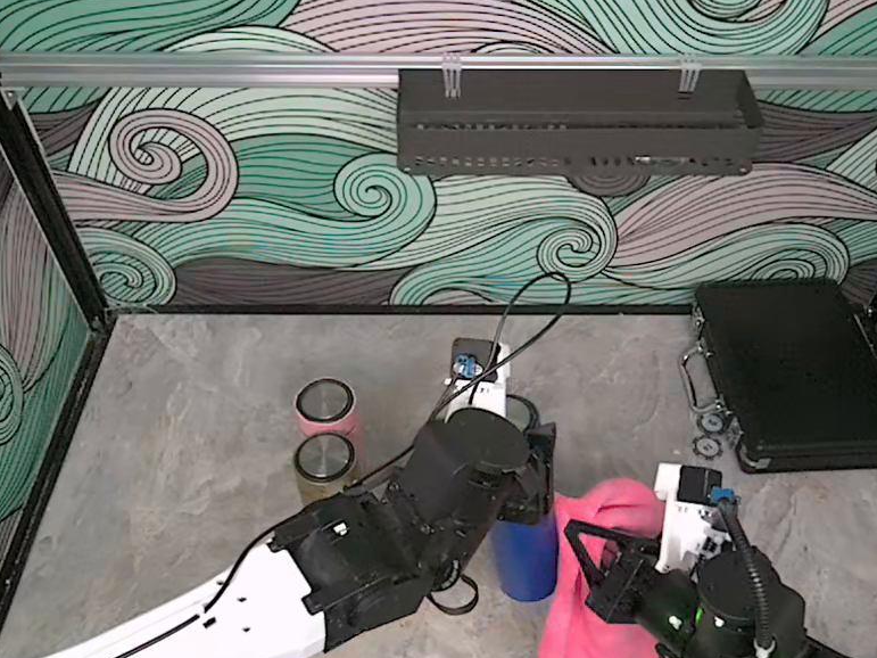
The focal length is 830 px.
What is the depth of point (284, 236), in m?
1.21
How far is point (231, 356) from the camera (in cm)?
119.2
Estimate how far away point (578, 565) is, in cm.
74.3
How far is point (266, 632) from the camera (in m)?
0.47
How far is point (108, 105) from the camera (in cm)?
102.3
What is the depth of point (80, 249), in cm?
117.6
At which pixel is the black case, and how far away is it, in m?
(795, 404), 1.070 m
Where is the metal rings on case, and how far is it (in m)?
(704, 386), 1.148 m
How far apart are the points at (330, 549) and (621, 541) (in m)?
0.30
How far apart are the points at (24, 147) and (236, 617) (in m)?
0.82
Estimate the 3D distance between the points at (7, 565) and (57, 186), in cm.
49.8
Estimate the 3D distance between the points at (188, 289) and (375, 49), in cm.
49.7
